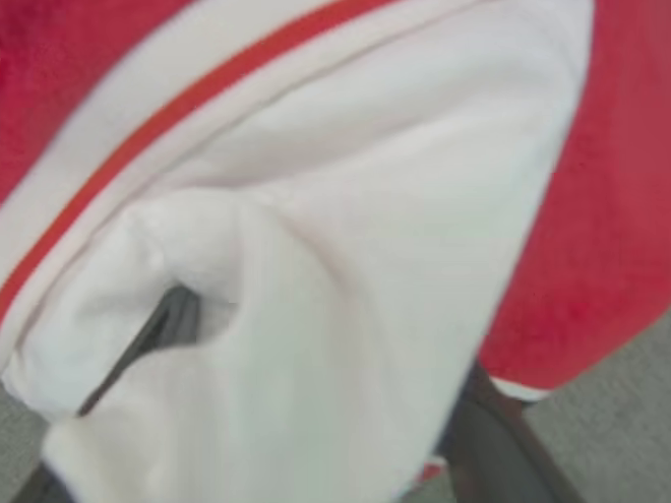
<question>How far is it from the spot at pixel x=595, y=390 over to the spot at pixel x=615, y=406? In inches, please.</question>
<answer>0.3 inches</answer>
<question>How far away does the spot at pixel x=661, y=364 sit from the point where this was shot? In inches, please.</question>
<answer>5.6 inches</answer>
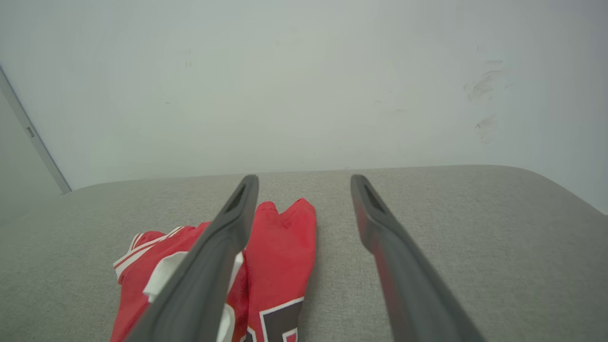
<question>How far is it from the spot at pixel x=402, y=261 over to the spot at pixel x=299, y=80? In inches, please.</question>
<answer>23.2 inches</answer>
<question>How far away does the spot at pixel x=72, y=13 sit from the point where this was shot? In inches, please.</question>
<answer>23.9 inches</answer>
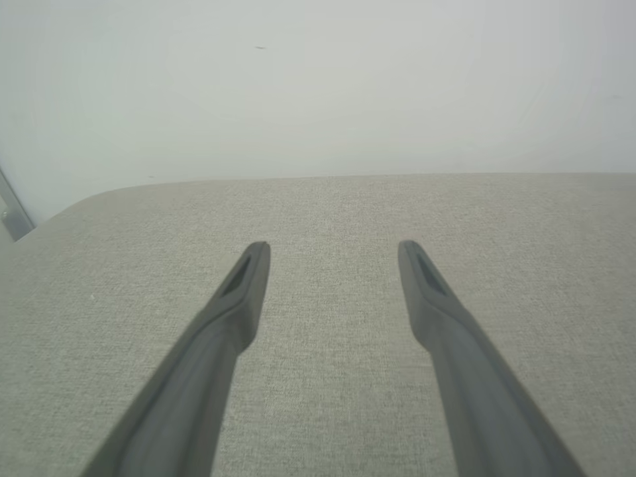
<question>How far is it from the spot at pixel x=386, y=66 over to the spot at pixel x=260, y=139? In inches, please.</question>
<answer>10.8 inches</answer>
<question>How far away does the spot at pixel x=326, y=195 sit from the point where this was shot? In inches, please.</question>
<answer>16.1 inches</answer>
